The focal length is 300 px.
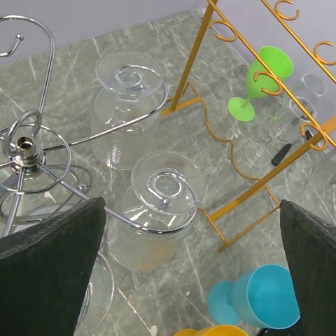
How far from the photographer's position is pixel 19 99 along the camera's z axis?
61.5cm

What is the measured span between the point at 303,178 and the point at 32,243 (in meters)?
0.704

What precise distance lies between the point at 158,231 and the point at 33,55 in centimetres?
60.3

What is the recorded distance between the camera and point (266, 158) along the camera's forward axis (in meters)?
0.695

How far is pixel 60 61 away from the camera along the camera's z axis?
67.9cm

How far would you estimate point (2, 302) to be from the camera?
0.080 m

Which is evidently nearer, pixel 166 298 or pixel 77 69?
pixel 166 298

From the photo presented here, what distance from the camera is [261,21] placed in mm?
787

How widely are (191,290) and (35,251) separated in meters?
0.479

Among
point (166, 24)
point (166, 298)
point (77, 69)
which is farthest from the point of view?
point (166, 24)

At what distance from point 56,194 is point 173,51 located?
0.463 m

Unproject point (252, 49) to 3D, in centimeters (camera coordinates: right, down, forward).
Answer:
(9.7, -13.5, 33.6)

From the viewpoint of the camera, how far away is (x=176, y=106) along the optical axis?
0.640 meters

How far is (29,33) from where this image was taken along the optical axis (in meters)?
0.626

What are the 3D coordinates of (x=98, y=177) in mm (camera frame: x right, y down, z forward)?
(-127, 18, 580)

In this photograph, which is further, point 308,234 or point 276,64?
point 276,64

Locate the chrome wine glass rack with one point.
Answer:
[23, 150]

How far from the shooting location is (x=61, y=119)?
617 mm
